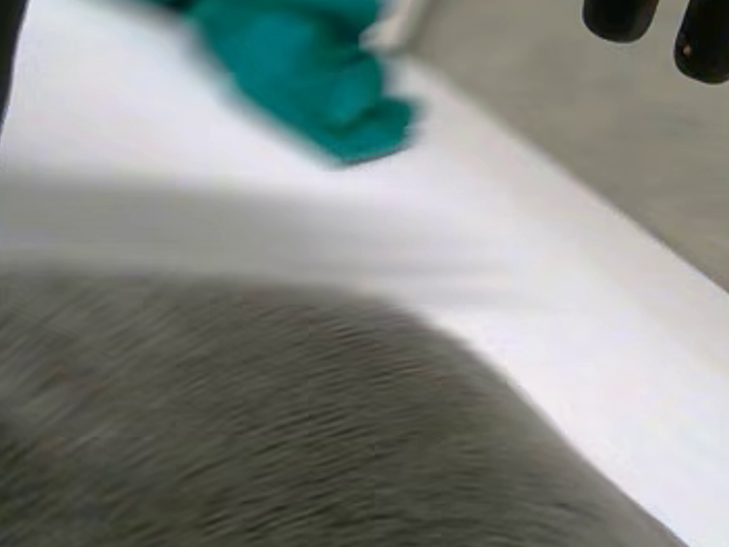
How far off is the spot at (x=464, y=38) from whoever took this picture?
Roughly 921 mm
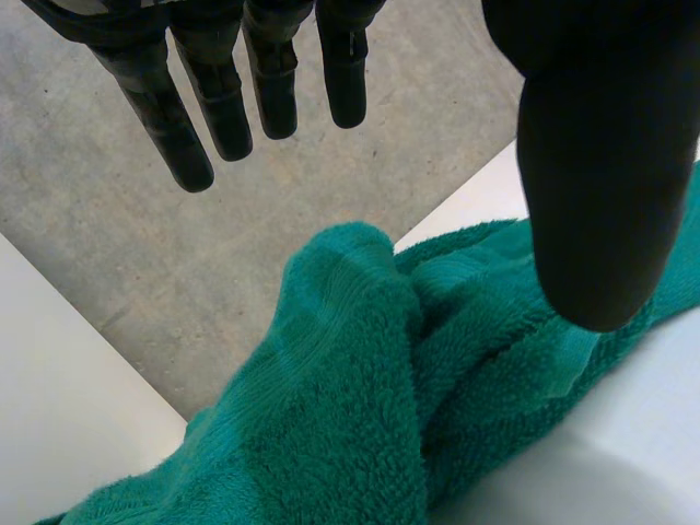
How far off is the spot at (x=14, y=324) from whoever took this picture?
Roughly 309 mm
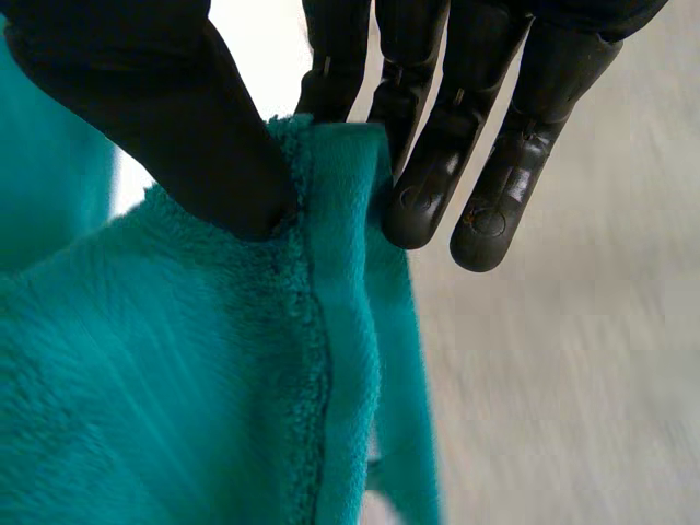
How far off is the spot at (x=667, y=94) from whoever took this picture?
Roughly 607 mm
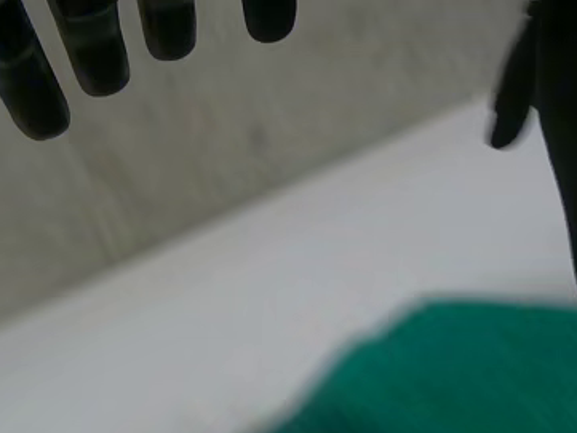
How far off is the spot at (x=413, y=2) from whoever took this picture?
Roughly 854 mm
